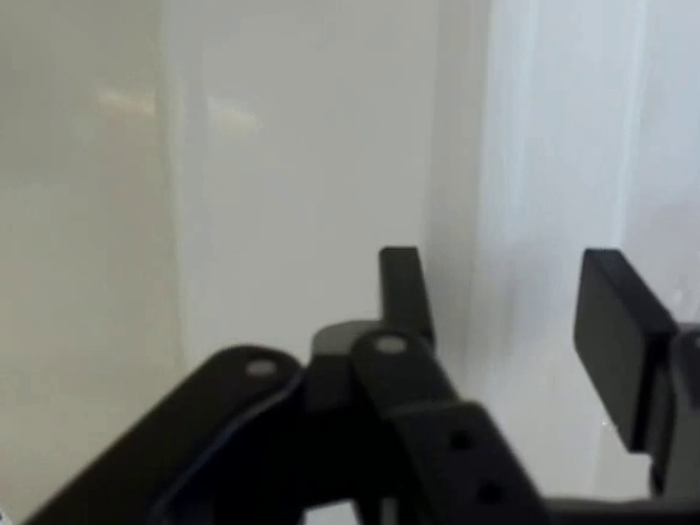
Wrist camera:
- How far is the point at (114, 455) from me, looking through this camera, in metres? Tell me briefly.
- The point at (114, 455) has a depth from the camera of 0.102 metres.
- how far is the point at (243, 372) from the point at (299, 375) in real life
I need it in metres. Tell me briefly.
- The 3D distance between the point at (299, 375) and the point at (243, 372) comes to 0.008 metres.
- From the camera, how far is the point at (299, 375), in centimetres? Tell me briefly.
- The depth of the point at (299, 375) is 11.9 centimetres.
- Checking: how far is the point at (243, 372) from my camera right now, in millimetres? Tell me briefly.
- Looking through the camera, the point at (243, 372) is about 117 millimetres away.
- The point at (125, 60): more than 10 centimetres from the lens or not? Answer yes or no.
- Yes
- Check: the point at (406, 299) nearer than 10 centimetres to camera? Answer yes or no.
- No
